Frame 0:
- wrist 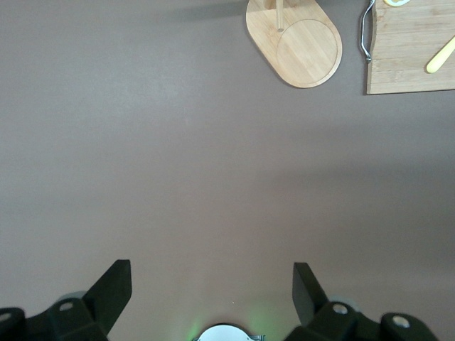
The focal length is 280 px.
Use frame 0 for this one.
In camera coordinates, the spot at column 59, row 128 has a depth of 60.4 centimetres.
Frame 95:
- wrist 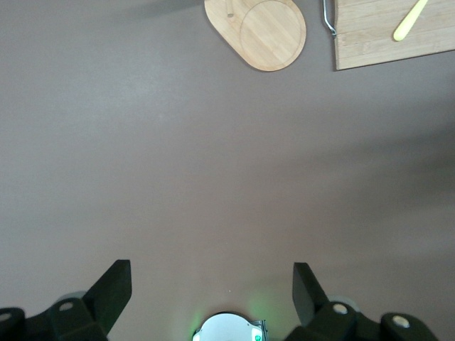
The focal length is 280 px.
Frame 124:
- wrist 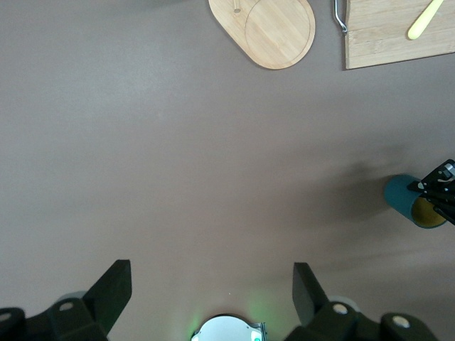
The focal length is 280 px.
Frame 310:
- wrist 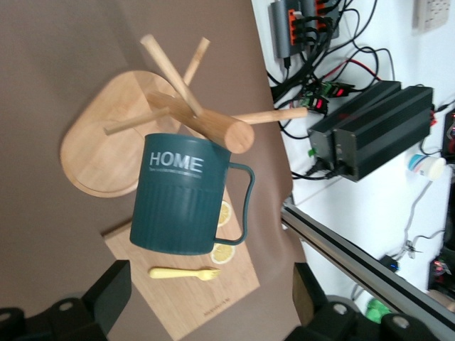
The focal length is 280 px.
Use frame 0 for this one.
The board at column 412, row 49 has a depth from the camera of 52.8 centimetres.
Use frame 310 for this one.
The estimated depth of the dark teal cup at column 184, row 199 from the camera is 22.4 centimetres.
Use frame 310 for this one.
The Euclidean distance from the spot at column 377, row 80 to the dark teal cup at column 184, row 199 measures 65.9 centimetres.
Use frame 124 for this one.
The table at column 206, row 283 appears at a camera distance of 68.7 centimetres.
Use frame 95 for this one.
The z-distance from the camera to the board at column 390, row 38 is 52.6 centimetres.
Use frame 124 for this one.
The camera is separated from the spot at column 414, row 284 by 67.3 centimetres.
